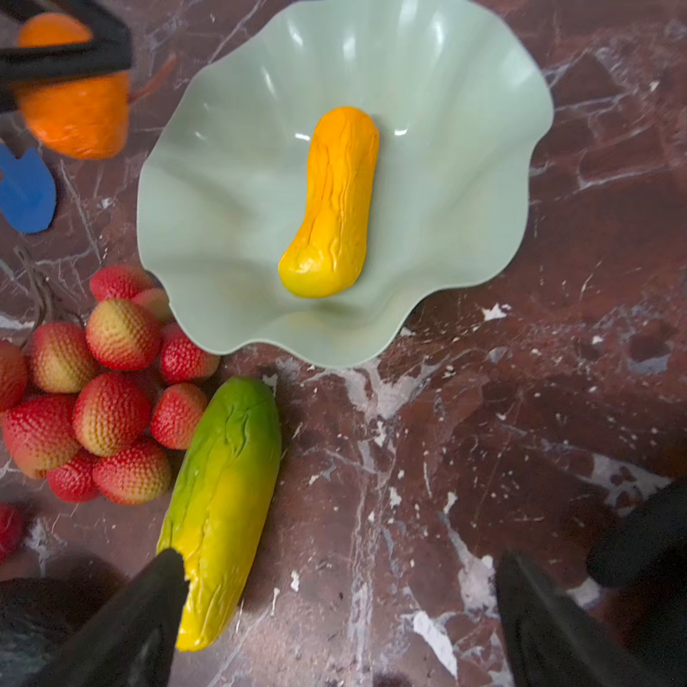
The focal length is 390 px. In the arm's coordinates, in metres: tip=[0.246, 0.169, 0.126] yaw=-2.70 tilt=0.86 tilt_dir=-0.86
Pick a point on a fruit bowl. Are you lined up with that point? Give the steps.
Fruit bowl: at (428, 63)
Going straight down, the gripper lands at: (400, 529)
Error right in the picture ≈ 0.040 m
Error up in the picture ≈ 0.246 m
Picture right, in the arm's axes = (cos(yaw), sin(yaw)) = (cos(-2.70), sin(-2.70)) = (-0.904, -0.427)
Picture up, in the arm's axes = (-sin(yaw), cos(yaw)) = (0.427, -0.904)
Move = error right · picture right + error up · picture up = 0.040 · (-0.904, -0.427) + 0.246 · (0.427, -0.904) = (0.069, -0.239) m
New position = tip + move = (0.246, 0.169) + (0.069, -0.239) = (0.315, -0.070) m
Distance to move = √(0.069² + (-0.239)²) = 0.249 m
Lined up (within 0.02 m)? 0.249 ≥ 0.02, so no
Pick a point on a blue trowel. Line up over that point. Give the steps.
Blue trowel: at (24, 194)
Going straight down, the gripper lands at: (400, 529)
Error right in the picture ≈ -0.339 m
Error up in the picture ≈ 0.273 m
Picture right, in the arm's axes = (cos(yaw), sin(yaw)) = (cos(-2.70), sin(-2.70)) = (-0.904, -0.427)
Picture up, in the arm's axes = (-sin(yaw), cos(yaw)) = (0.427, -0.904)
Move = error right · picture right + error up · picture up = -0.339 · (-0.904, -0.427) + 0.273 · (0.427, -0.904) = (0.423, -0.102) m
New position = tip + move = (0.246, 0.169) + (0.423, -0.102) = (0.669, 0.067) m
Distance to move = √(0.423² + (-0.102)²) = 0.435 m
Lined up already (within 0.02 m)? 0.435 ≥ 0.02, so no
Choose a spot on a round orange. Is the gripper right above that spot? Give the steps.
Round orange: at (77, 113)
Going straight down, the gripper lands at: (400, 529)
Error right in the picture ≈ -0.106 m
Error up in the picture ≈ 0.157 m
Picture right, in the arm's axes = (cos(yaw), sin(yaw)) = (cos(-2.70), sin(-2.70)) = (-0.904, -0.427)
Picture up, in the arm's axes = (-sin(yaw), cos(yaw)) = (0.427, -0.904)
Move = error right · picture right + error up · picture up = -0.106 · (-0.904, -0.427) + 0.157 · (0.427, -0.904) = (0.163, -0.097) m
New position = tip + move = (0.246, 0.169) + (0.163, -0.097) = (0.409, 0.072) m
Distance to move = √(0.163² + (-0.097)²) = 0.190 m
Lined up (within 0.02 m)? 0.190 ≥ 0.02, so no
